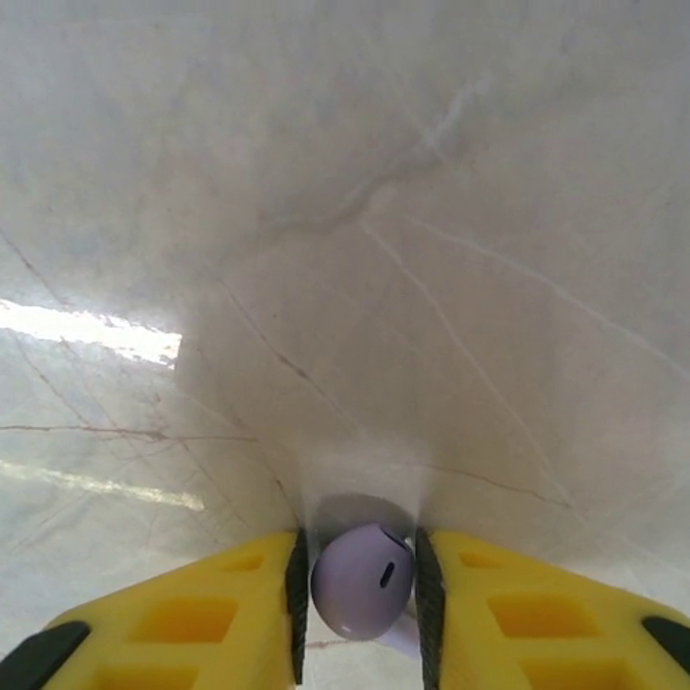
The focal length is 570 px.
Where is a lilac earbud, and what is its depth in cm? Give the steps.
Pixel: (364, 571)
Opposite edges: (329, 625), (397, 536)
Apparent span = sqrt((397 - 329)^2 + (625 - 536)^2) = 112 px
Actual span ≈ 1.7 cm
Distance from the camera = focal length * actual span / apparent span = 570 * 1.7 / 112 = 8.7 cm
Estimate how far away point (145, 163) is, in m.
0.062
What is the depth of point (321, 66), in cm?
5.7
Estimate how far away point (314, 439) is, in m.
0.081
